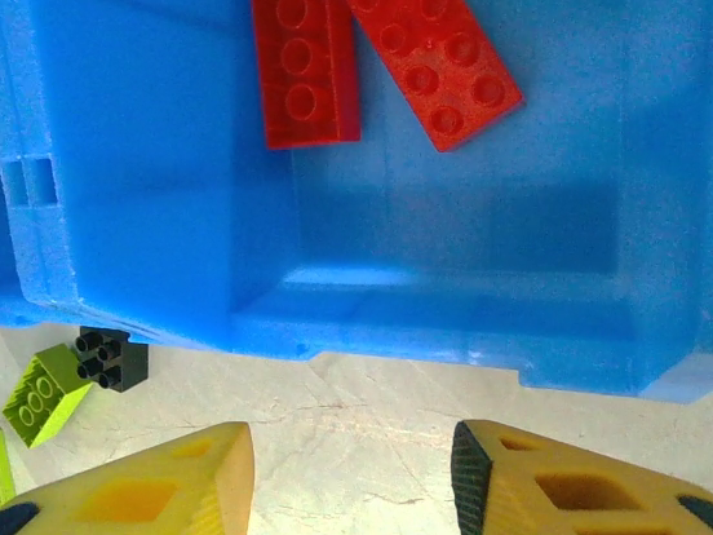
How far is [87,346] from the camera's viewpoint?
10.53 inches

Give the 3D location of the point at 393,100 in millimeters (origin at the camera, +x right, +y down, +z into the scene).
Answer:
(14, -64, 195)

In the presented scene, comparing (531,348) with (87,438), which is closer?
(531,348)

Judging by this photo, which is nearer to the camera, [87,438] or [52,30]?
[52,30]

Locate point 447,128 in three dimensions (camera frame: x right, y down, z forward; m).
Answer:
(0.031, -0.047, 0.171)

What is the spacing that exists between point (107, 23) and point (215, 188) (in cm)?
5.9

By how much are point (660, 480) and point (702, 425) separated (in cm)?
14.1

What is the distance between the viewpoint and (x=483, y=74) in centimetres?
16.2

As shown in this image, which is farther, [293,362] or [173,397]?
[173,397]

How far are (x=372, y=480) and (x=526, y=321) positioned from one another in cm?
12.9

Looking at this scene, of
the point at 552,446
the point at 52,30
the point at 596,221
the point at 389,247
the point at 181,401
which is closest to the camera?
the point at 552,446

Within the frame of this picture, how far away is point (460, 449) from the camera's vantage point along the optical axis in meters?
0.09

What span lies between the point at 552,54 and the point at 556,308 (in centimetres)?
8.5

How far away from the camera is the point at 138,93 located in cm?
14.4

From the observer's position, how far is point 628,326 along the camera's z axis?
0.14m

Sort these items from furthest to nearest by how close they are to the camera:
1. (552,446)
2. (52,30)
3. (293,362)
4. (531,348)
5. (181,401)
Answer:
(181,401) > (293,362) > (531,348) > (52,30) > (552,446)

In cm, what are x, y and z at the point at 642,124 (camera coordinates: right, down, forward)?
(8.6, -4.3, 15.2)

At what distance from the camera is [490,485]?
0.237ft

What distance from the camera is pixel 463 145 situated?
0.617 feet

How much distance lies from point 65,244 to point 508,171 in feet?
0.47

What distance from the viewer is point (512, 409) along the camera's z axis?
0.21m

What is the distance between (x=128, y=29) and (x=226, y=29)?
0.148 feet

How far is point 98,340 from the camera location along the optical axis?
0.27 metres
